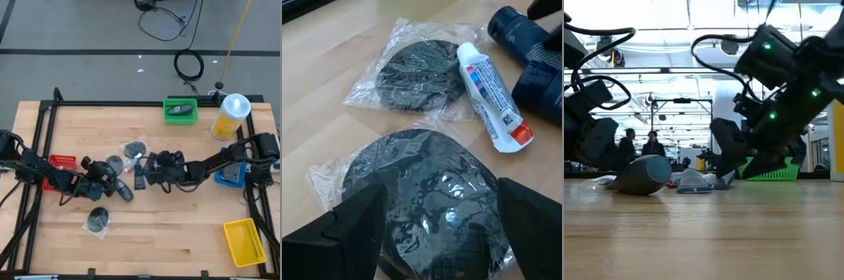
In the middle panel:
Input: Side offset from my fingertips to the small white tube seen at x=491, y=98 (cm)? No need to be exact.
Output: right by 3 centimeters
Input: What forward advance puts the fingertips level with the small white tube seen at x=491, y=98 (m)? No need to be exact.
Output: 0.06 meters
